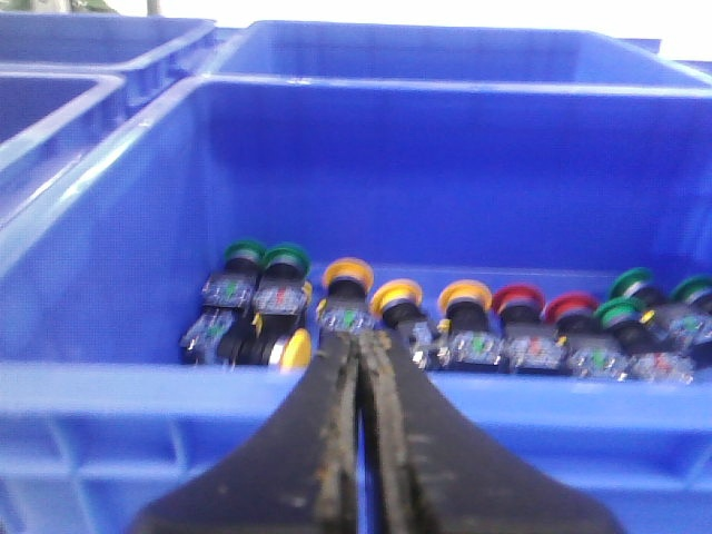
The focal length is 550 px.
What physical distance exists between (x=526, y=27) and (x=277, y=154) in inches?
15.98

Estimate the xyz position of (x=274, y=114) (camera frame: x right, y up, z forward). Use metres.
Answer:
(-0.061, 0.096, 0.404)

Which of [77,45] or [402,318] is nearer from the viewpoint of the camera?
[402,318]

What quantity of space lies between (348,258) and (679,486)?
31.8 centimetres

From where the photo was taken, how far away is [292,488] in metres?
0.06

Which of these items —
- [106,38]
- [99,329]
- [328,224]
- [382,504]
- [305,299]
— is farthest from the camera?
[106,38]

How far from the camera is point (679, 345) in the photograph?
0.36 meters

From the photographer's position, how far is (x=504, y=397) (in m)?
0.15

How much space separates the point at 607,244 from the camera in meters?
0.46

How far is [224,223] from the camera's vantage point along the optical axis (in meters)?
0.43

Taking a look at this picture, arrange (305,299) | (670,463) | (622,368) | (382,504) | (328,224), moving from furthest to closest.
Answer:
(328,224) → (305,299) → (622,368) → (670,463) → (382,504)

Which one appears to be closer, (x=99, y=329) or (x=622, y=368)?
(x=99, y=329)

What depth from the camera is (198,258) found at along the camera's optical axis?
1.265 feet

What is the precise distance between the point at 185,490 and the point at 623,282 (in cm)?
41.2

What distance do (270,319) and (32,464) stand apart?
8.49 inches

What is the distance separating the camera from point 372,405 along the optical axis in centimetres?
9.3

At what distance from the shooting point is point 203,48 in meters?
0.59

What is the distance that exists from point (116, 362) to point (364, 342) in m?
0.19

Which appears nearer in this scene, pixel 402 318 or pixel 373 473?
pixel 373 473

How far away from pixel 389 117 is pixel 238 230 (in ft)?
0.49

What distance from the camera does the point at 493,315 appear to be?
398mm

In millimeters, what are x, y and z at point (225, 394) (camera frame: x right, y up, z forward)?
(-34, -38, 142)

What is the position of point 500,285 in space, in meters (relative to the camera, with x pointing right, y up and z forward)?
(0.118, -0.033, 0.453)
